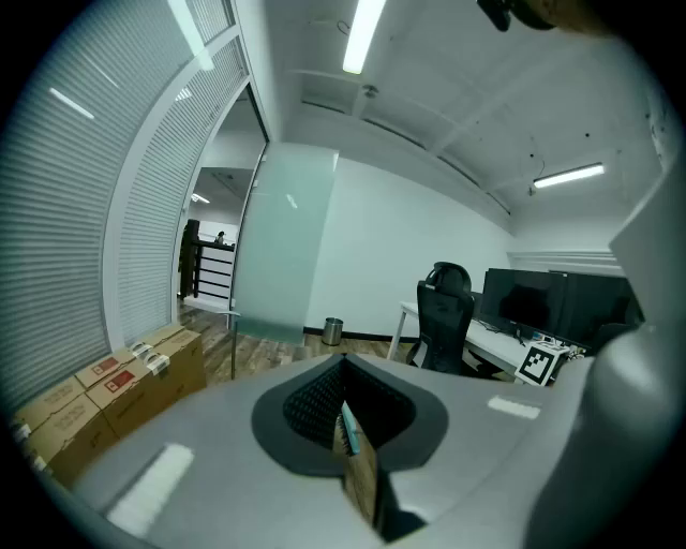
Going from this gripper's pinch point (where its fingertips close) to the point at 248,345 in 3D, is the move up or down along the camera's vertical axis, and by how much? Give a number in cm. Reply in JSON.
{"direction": "down", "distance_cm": 67.2}

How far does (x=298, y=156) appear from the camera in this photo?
1.580 m

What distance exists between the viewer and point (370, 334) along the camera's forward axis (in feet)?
7.227

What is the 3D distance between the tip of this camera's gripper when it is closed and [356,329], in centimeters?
219.2

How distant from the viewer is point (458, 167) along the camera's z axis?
2417mm

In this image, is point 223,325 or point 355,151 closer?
point 223,325

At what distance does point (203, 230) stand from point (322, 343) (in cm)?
250.5

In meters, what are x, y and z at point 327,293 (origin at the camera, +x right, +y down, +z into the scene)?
(-0.178, 0.235, 2.081)

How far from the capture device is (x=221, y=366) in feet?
3.392

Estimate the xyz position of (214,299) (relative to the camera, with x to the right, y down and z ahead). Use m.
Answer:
(-1.885, 0.365, 2.036)

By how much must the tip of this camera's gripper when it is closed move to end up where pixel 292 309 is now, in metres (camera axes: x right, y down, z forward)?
(-0.548, 0.323, 1.603)

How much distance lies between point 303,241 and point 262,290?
0.704m

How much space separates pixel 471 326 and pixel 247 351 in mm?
1921

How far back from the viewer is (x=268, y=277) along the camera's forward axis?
1.665 meters

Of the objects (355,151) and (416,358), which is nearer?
(416,358)

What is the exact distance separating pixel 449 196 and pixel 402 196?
1.109 m

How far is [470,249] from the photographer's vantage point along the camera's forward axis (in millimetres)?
2356

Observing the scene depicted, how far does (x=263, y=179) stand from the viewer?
5.137 ft

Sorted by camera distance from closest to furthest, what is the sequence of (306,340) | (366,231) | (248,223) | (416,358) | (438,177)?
(416,358)
(248,223)
(306,340)
(366,231)
(438,177)

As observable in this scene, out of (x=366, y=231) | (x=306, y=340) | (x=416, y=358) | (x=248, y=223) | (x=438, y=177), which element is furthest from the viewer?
(x=438, y=177)

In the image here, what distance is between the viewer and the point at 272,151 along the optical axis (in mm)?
1544

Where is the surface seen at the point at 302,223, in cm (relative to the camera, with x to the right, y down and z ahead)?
(-41.3, -56.0, 166.6)

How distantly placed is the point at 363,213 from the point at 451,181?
80.71 inches

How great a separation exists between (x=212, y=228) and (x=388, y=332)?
10.260 feet

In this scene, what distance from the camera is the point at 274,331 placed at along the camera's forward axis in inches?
66.77

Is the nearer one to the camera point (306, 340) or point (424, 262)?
point (306, 340)

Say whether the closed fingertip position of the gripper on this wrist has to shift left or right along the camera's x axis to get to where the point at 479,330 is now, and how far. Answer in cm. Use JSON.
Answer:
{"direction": "right", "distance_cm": 92.3}
